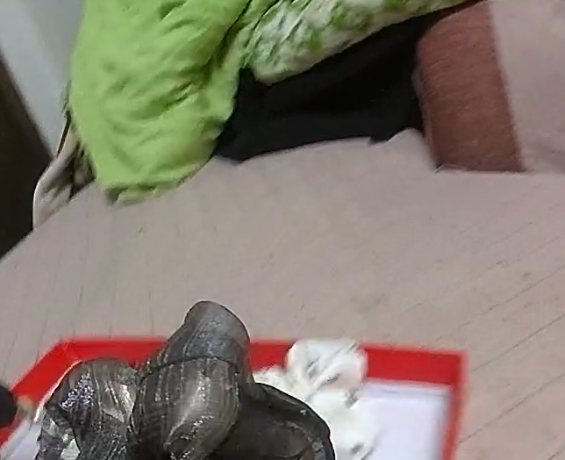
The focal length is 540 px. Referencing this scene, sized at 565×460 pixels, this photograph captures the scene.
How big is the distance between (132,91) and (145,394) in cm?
56.8

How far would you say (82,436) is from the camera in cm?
12.1

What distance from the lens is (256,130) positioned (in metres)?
0.65

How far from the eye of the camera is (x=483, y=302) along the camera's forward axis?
12.41 inches

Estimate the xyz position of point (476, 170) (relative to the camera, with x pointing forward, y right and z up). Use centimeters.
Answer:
(53.8, 20.1, 7.0)

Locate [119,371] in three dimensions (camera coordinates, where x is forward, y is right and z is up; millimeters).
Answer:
(133, -43, -36)

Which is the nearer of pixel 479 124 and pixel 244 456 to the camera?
pixel 244 456

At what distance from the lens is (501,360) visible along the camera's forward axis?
26.6cm

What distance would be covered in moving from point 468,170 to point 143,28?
0.42 m

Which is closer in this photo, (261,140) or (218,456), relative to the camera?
(218,456)

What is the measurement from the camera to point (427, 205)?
0.46m

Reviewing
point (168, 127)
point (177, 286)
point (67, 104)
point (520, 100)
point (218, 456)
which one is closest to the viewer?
point (218, 456)

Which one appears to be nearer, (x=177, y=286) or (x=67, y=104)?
(x=177, y=286)

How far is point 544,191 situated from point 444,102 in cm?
15.7

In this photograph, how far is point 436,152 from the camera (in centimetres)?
58.4

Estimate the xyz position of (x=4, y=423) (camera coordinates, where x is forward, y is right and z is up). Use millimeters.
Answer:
(183, -110, -72)

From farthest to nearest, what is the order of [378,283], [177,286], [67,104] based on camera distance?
1. [67,104]
2. [177,286]
3. [378,283]

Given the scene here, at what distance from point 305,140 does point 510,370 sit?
422 millimetres

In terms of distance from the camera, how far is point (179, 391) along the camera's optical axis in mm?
121

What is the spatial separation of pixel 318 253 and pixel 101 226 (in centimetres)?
31.6

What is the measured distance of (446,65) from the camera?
0.53m

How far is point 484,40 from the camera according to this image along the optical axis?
0.50m

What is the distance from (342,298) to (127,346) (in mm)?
145
